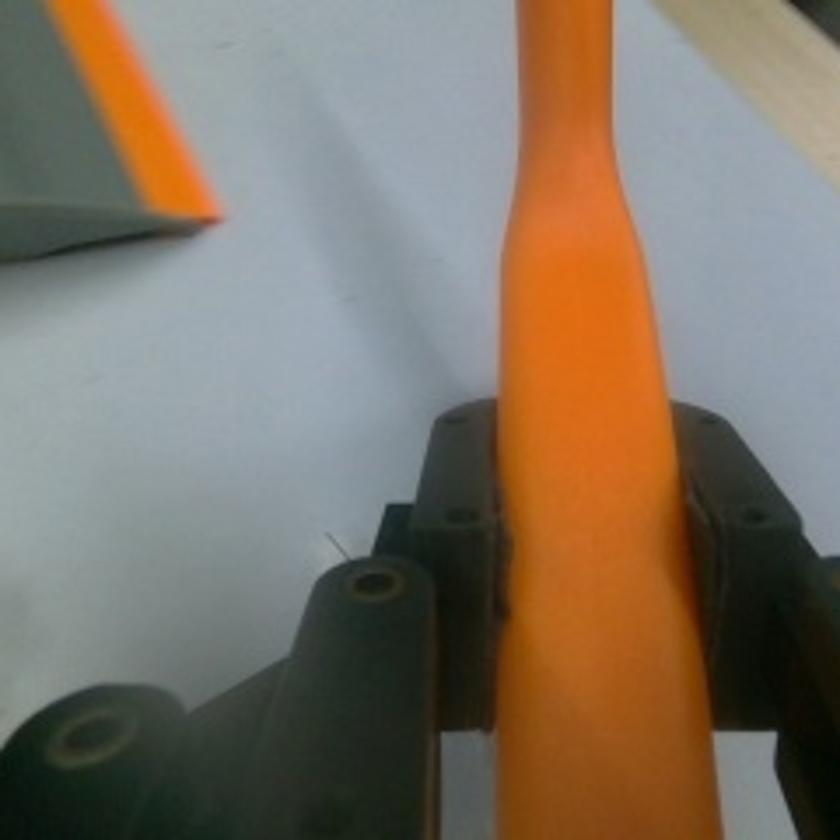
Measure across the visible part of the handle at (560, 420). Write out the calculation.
Real size ≈ 2.1 cm
Endpoints: (498, 420), (673, 420)
Size in pixels = 673 - 498 = 175 px
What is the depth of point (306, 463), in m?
0.16
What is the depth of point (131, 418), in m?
0.16
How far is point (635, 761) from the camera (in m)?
0.07
